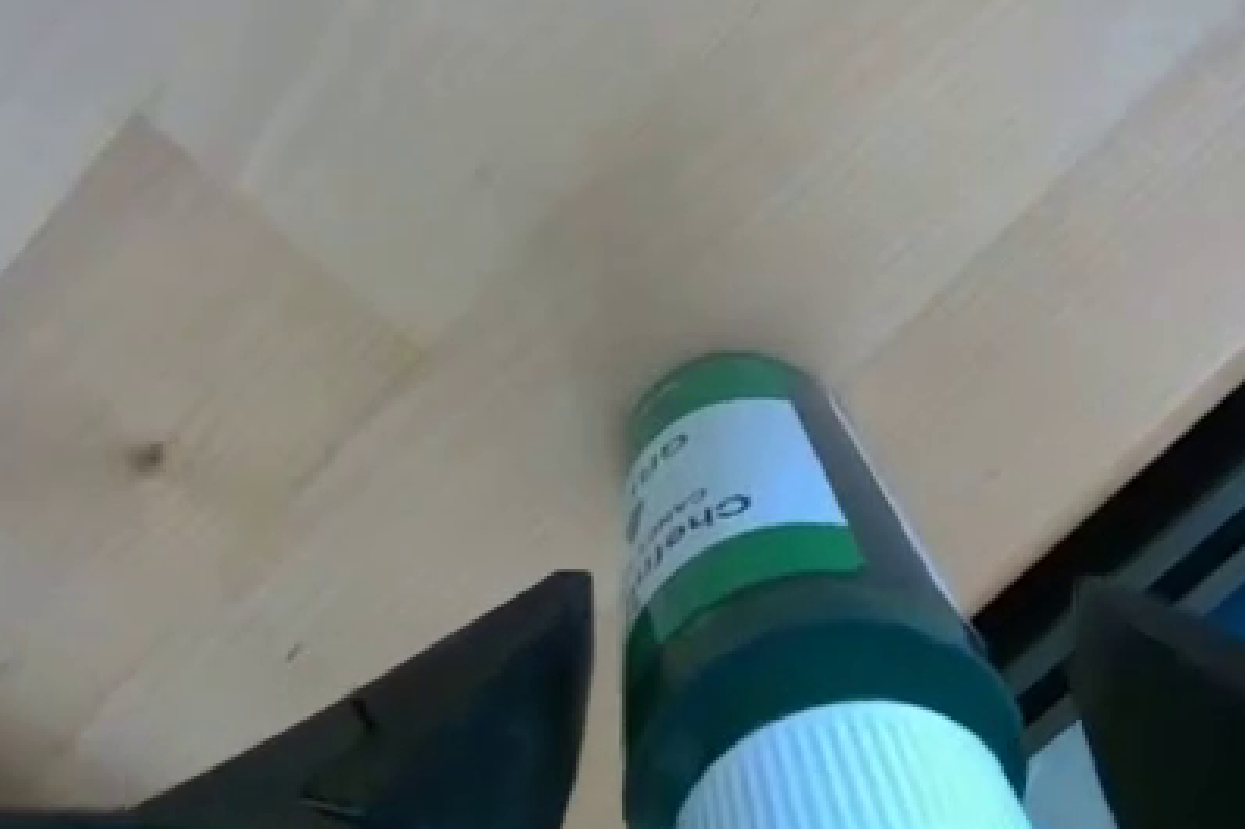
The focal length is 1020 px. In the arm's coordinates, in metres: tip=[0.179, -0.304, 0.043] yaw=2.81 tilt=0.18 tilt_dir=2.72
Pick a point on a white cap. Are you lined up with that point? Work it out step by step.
White cap: pixel (852, 824)
Going straight down, the gripper lands at: (828, 618)
Offset right in the image: about -0.010 m (as if seen from straight overhead; perspective puts the point's pixel right of the landing spot)
Offset up in the image: about 0.011 m (as if seen from straight overhead; perspective puts the point's pixel below the landing spot)
Image right, in the arm's axes = (cos(yaw), sin(yaw)) = (cos(2.81), sin(2.81)) = (-0.946, 0.326)
Image up, in the arm's axes = (-sin(yaw), cos(yaw)) = (-0.326, -0.946)
Move = offset right * image right + offset up * image up = -0.010 * (-0.946, 0.326) + 0.011 * (-0.326, -0.946) = (0.006, -0.014) m
Target = tip + move = (0.179, -0.304) + (0.006, -0.014) = (0.185, -0.318) m
Distance to move = sqrt(0.006^2 + (-0.014)^2) = 0.015 m
Lined up (within 0.02 m)? 0.015 < 0.02, so yes
